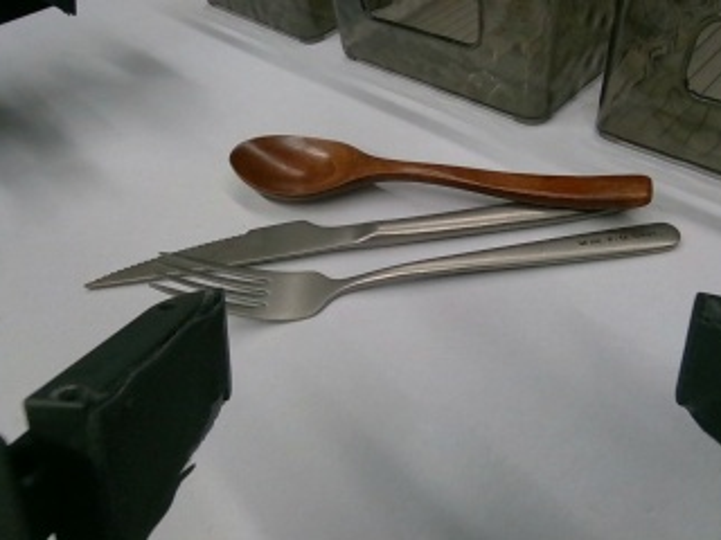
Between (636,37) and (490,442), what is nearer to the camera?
(490,442)

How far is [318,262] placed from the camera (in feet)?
0.659

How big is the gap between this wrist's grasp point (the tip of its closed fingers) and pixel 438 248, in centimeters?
8.6

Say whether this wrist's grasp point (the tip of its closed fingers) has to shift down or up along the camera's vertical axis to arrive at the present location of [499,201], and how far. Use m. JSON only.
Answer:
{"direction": "up", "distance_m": 0.036}

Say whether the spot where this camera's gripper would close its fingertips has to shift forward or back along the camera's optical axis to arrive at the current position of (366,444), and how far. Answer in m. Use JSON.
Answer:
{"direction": "forward", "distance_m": 0.036}

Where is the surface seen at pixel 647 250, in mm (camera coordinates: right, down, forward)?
(106, -7, 171)

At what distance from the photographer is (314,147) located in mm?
228

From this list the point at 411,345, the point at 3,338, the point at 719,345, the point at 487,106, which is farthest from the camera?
the point at 487,106

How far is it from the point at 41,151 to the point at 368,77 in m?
0.202

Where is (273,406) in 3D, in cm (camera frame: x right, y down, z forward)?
(-2.8, 4.4, 16.3)

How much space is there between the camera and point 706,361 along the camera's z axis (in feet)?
0.250

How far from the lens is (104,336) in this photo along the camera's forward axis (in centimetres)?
19.8

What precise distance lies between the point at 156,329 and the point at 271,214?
158mm

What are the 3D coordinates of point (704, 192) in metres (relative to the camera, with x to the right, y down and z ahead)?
(0.137, -0.031, 0.184)

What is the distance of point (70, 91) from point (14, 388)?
0.832ft

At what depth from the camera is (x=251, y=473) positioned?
149mm

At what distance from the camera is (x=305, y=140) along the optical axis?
231 mm

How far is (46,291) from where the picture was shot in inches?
8.82

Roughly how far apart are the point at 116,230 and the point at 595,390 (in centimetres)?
22.0

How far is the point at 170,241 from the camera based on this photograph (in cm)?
22.9

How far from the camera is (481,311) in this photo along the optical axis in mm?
169

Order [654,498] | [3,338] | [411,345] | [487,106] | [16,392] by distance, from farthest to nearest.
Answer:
[487,106] > [3,338] > [16,392] > [411,345] > [654,498]

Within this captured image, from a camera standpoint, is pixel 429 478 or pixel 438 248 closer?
pixel 429 478

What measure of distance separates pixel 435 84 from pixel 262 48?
0.149m

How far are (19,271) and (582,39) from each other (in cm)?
28.1

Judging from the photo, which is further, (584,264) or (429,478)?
(584,264)

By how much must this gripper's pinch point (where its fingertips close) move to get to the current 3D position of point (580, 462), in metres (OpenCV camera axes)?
(0.042, 0.047, 0.019)
